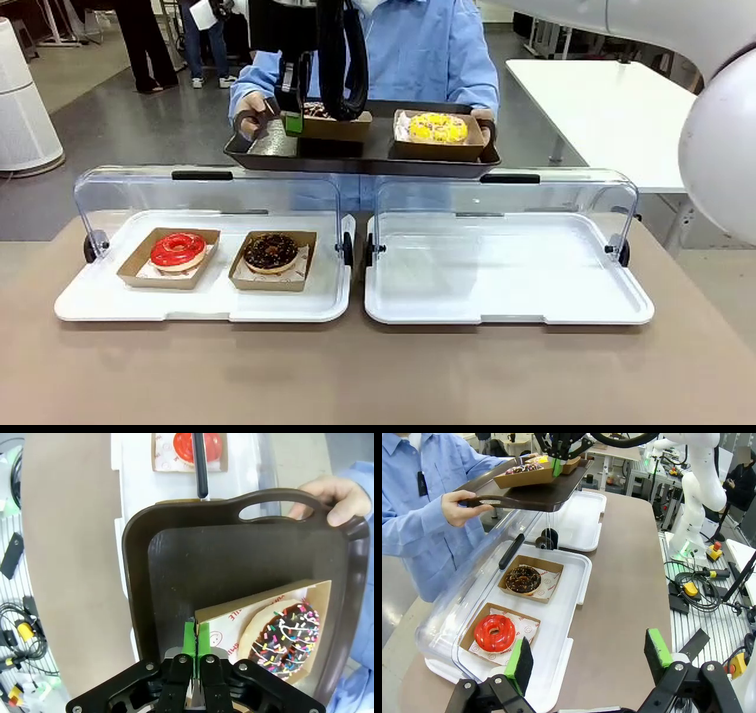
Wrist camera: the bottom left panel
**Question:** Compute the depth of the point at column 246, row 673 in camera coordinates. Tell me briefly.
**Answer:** 9.2 centimeters.

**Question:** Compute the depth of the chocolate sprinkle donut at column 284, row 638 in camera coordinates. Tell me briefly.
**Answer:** 18.6 centimeters.

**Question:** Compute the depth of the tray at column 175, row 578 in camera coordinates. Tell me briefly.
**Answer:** 18.8 centimeters.

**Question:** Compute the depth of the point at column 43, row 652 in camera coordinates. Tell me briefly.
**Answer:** 59.1 centimeters.

